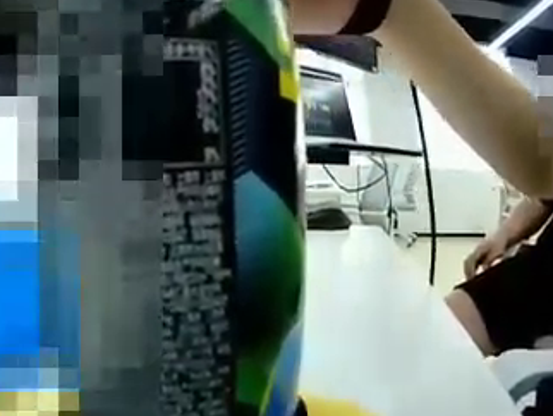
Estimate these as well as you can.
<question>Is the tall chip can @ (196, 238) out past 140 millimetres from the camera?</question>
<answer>No</answer>
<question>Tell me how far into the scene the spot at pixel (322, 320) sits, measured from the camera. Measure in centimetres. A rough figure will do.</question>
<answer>26 centimetres</answer>
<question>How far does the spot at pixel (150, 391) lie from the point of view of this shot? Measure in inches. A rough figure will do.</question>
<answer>2 inches</answer>
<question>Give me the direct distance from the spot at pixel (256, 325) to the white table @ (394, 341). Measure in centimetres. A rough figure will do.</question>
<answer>19 centimetres</answer>
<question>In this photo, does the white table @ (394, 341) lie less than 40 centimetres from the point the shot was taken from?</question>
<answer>Yes</answer>
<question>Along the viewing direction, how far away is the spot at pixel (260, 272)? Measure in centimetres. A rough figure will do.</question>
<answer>6 centimetres</answer>
